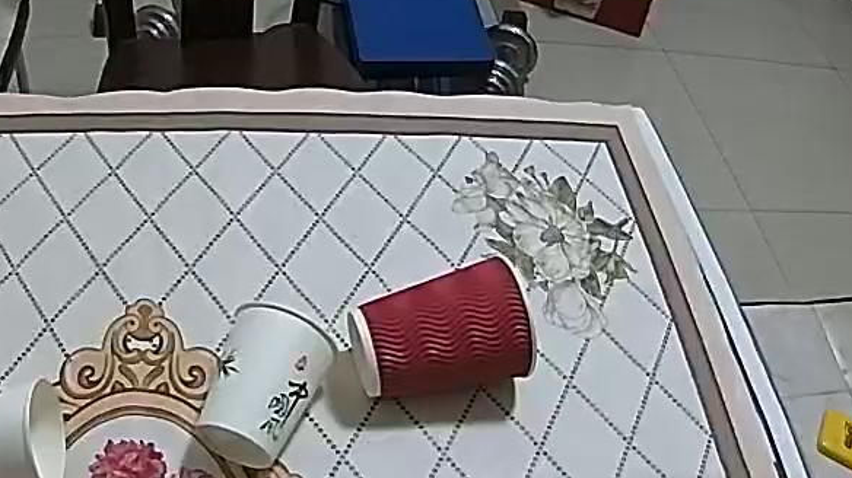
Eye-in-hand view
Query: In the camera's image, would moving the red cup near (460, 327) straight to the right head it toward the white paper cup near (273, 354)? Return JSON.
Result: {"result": "no"}
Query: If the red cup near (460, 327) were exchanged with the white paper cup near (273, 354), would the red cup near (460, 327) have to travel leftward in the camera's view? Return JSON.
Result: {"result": "yes"}
